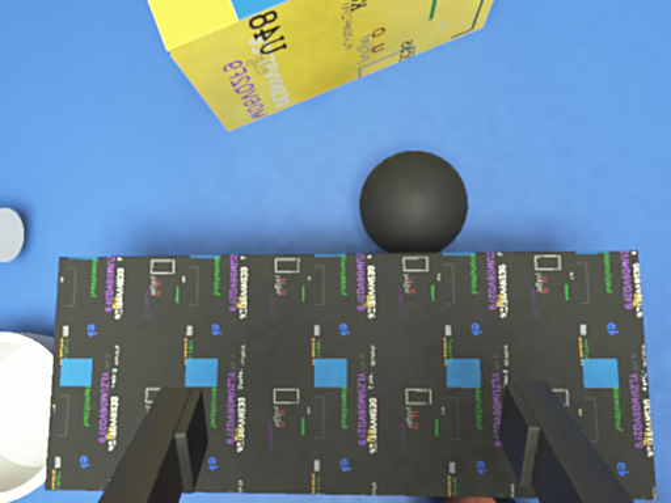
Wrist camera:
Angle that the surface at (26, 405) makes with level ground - 0°
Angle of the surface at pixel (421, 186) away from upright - 83°
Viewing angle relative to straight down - 8°
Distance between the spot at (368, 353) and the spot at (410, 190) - 8.2 cm
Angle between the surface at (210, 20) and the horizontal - 0°
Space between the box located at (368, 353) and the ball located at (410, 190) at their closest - 0.4 cm
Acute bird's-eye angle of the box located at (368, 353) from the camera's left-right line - 0°
